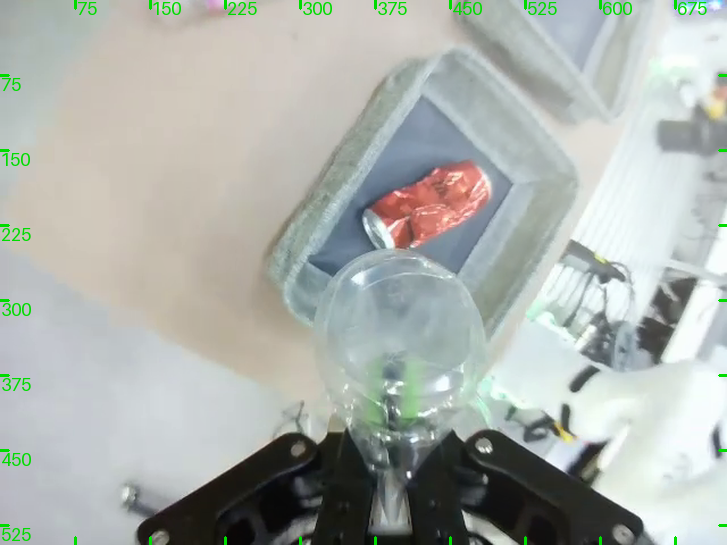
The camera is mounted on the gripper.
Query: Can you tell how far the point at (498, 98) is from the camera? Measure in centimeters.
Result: 36.8 cm
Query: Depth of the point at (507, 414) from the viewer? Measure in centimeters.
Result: 76.8 cm
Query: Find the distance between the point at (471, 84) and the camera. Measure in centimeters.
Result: 36.9 cm
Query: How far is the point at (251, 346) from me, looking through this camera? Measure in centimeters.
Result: 41.6 cm
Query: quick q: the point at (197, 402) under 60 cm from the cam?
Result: No
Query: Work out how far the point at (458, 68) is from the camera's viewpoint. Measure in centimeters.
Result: 35.3 cm
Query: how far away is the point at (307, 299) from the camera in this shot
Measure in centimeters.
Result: 39.5 cm
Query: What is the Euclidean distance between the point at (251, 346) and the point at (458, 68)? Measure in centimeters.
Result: 34.9 cm
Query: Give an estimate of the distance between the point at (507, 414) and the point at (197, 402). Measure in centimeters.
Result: 106.2 cm
